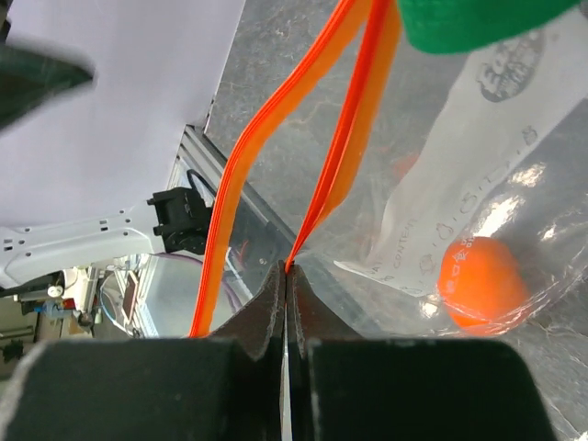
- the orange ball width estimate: 0.07 m.
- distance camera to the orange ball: 0.29 m.
